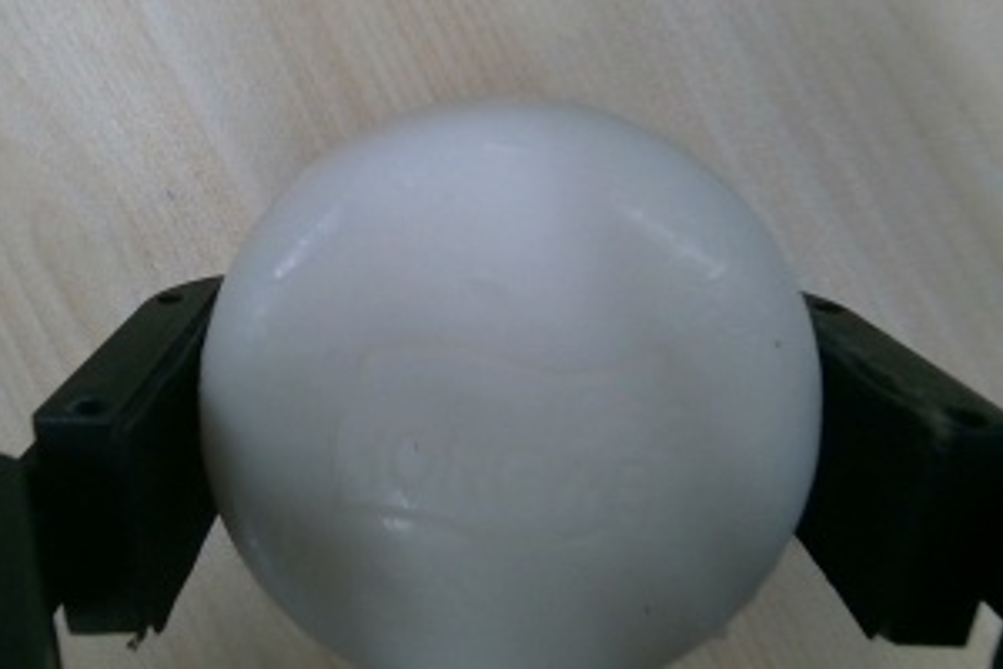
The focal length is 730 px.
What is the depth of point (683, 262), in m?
0.067
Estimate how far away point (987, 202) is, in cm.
12.8
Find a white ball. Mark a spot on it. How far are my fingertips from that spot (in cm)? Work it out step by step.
Where the fingertips would meet: at (470, 309), depth ≈ 11.2 cm
White ball: at (509, 359), depth ≈ 6.7 cm
Ahead = object depth − fingertip depth = 6.7 − 11.2 = -4.5 cm
Right of the fingertips ≈ 0.0 cm
Down from the fingertips ≈ 0.2 cm
Distance = √(ahead² + right² + down²) = √((-4.5)² + 0.0² + 0.2²) = 4.5 cm
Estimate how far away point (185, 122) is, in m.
0.133
